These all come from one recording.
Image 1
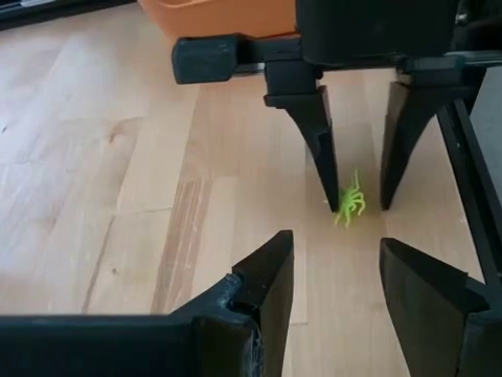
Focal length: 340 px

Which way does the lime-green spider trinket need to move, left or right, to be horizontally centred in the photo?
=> Left.
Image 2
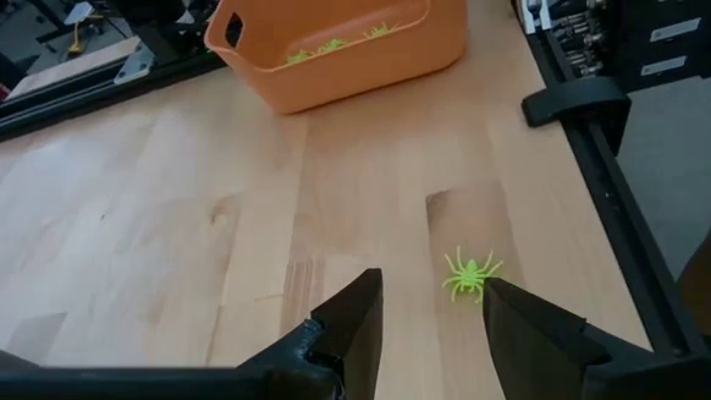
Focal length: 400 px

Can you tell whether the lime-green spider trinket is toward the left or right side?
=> Right.
